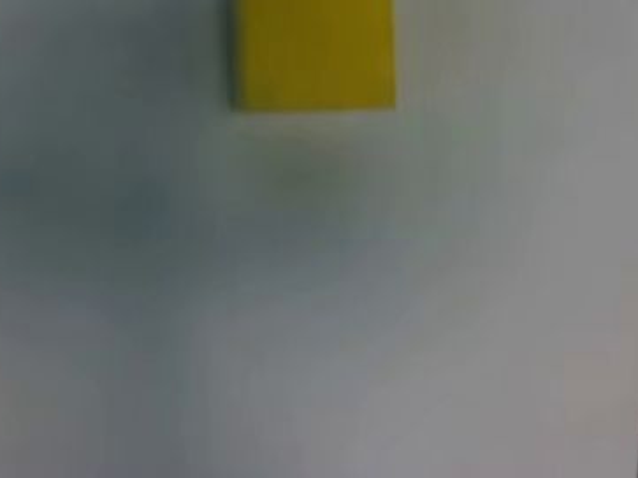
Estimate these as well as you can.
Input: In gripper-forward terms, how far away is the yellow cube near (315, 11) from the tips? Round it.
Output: Approximately 16cm.
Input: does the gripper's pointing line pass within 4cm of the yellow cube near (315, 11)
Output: Yes.
